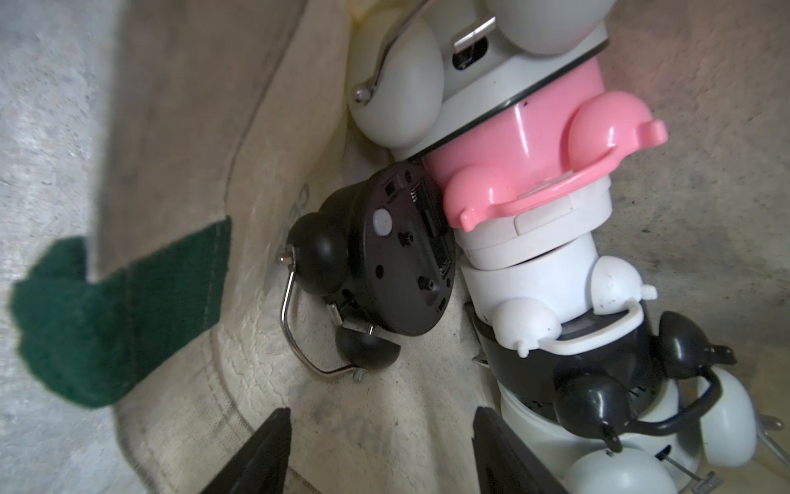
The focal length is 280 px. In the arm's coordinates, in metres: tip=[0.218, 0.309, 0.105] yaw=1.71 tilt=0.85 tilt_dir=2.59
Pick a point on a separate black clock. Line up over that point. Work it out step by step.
Separate black clock: at (397, 260)
Going straight down, the gripper lands at: (321, 382)
Gap right in the picture ≈ 0.023 m
Gap up in the picture ≈ 0.055 m
Picture right, in the arm's axes = (cos(yaw), sin(yaw)) = (cos(1.71), sin(1.71)) = (-0.139, 0.990)
Picture up, in the arm's axes = (-sin(yaw), cos(yaw)) = (-0.990, -0.139)
Move = gap right × picture right + gap up × picture up = 0.023 × (-0.139, 0.990) + 0.055 × (-0.990, -0.139) = (-0.058, 0.015) m
Goal = tip + move = (0.218, 0.309) + (-0.058, 0.015) = (0.160, 0.324) m
Length of the move = √((-0.058)² + 0.015²) = 0.060 m
Lined up before the move (within 0.02 m)? 0.060 ≥ 0.02, so no
